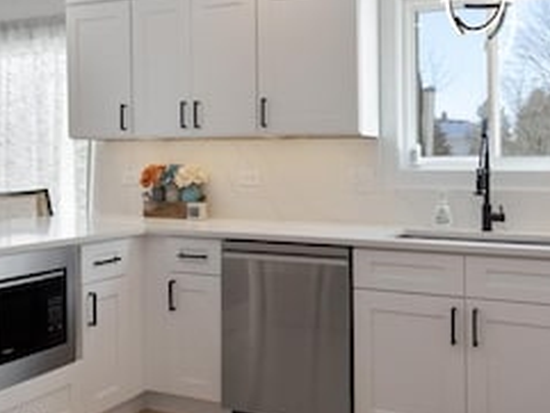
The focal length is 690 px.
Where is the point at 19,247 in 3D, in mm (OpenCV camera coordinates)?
(-942, 147, 2563)

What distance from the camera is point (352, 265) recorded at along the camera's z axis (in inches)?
113

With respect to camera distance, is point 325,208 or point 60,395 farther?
point 325,208

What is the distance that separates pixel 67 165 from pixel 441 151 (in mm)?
2366

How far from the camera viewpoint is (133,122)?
3.79m

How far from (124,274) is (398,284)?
127cm

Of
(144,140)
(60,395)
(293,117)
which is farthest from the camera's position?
(144,140)

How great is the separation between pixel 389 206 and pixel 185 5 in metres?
1.49

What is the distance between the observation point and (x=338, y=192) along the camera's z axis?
3.60 m

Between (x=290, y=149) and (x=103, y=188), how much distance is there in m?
1.30

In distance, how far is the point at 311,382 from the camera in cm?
297

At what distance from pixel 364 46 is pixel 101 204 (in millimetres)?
1983

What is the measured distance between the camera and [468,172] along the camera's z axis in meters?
3.33

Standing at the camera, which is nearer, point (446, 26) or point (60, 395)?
point (60, 395)

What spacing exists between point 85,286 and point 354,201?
4.61 feet

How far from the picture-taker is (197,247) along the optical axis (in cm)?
322

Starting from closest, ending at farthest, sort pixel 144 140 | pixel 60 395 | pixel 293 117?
1. pixel 60 395
2. pixel 293 117
3. pixel 144 140

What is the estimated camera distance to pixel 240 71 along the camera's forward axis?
3.46 m

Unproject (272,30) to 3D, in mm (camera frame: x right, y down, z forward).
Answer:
(-9, -875, 3373)

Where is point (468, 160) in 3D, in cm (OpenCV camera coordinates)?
(96, -23, 338)

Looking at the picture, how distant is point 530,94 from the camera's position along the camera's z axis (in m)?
3.26

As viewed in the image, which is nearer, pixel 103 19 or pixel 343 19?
pixel 343 19

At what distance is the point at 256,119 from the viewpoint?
3.43 metres
